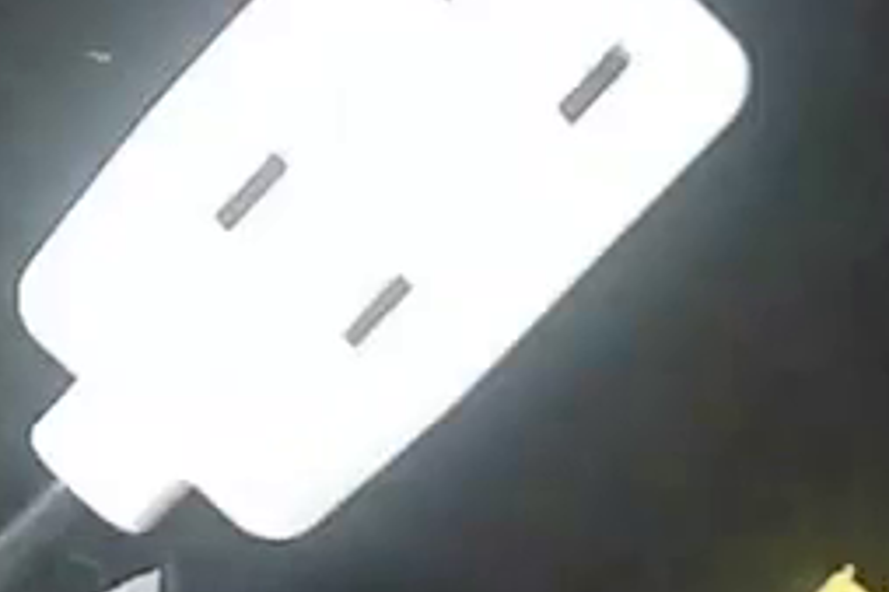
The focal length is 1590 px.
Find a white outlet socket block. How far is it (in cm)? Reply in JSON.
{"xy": [379, 162], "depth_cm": 11.9}
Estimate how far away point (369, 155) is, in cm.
11.9
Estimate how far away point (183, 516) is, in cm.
13.6
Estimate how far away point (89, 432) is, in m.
0.124
